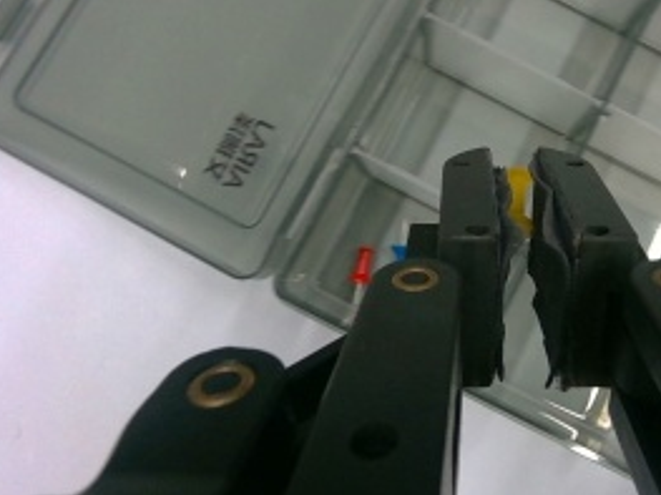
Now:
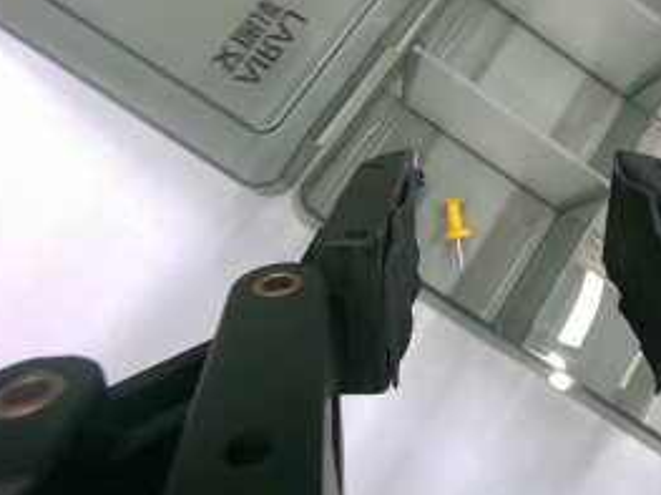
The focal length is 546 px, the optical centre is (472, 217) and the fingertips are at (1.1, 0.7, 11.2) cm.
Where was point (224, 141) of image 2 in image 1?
[220, 240]
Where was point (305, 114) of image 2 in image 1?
[280, 209]
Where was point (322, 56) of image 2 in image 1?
[290, 156]
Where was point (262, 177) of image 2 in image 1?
[249, 268]
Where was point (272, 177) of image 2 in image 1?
[256, 268]
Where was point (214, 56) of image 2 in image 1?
[205, 168]
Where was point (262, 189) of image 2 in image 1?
[248, 280]
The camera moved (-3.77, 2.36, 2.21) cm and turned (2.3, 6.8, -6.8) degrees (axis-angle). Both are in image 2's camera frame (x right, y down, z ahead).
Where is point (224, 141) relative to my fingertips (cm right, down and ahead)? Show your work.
Same point in image 1: (220, 240)
Lens distortion: small
Corrected for the turn = (220, 240) rotated by (-2.3, -6.8, 6.8) degrees = (134, 228)
Parallax in x = 134 - 224 = -90 px
Pixels from centre = 134 - 472 = -338 px
Depth = (focal length * move right - pixels from centre * move ahead) / parallax = (546 * (-3.77) - (-338) * 2.21) / (-90) = (-2058.42 - (-746.98)) / (-90) = -1311.44 / (-90) = 14.6 cm
Right of the camera = (x - centre x) * depth / focal length = (224 - 472) * 14.6 / 546 = -6.6 cm
Down from the camera = (y - centre y) * depth / focal length = (141 - 217) * 14.6 / 546 = -2.0 cm
Offset = (right, down, depth) - fingertips = (-6.6, -2.0, 14.6) - (1.1, 0.7, 11.2) = (-7.7, -2.7, 3.4) cm
Between the fingers? no
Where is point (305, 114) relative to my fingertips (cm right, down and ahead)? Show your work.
Same point in image 1: (280, 209)
Lens distortion: small
Corrected for the turn = (280, 209) rotated by (-2.3, -6.8, 6.8) degrees = (205, 203)
Parallax in x = 205 - 305 = -100 px
Pixels from centre = 205 - 472 = -267 px
Depth = (focal length * move right - pixels from centre * move ahead) / parallax = (546 * (-3.77) - (-267) * 2.21) / (-100) = (-2058.42 - (-590.07)) / (-100) = -1468.35 / (-100) = 14.7 cm
Right of the camera = (x - centre x) * depth / focal length = (305 - 472) * 14.7 / 546 = -4.5 cm
Down from the camera = (y - centre y) * depth / focal length = (114 - 217) * 14.7 / 546 = -2.8 cm
Offset = (right, down, depth) - fingertips = (-4.5, -2.8, 14.7) - (1.1, 0.7, 11.2) = (-5.6, -3.5, 3.5) cm
Between the fingers? no
